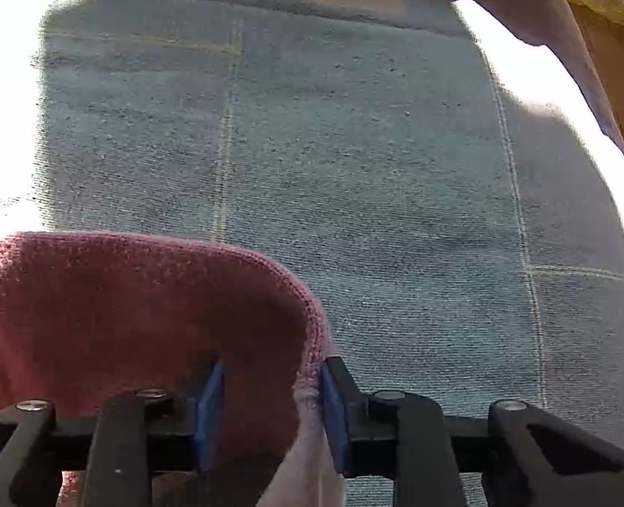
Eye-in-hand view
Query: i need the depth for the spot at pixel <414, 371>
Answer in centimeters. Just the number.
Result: 29.0
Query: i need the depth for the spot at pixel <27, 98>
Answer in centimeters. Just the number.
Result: 29.5
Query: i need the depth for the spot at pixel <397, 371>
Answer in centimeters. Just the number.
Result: 28.9
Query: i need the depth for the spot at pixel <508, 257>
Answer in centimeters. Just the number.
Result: 33.3
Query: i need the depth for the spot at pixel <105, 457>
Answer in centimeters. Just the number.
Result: 7.3
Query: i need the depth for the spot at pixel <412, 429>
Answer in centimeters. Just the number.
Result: 8.8
